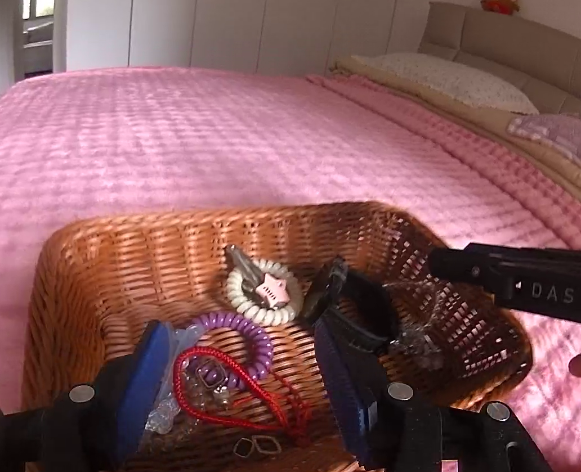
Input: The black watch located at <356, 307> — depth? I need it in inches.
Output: roughly 9.6 inches
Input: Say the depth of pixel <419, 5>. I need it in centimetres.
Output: roughly 181.9 centimetres
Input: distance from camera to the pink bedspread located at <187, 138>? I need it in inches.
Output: roughly 19.8 inches
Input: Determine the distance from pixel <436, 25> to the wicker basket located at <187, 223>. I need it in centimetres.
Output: roughly 194.8 centimetres
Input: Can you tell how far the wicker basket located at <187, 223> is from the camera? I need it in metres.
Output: roughly 0.225 metres
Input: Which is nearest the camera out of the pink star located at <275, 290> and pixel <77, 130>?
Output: the pink star located at <275, 290>
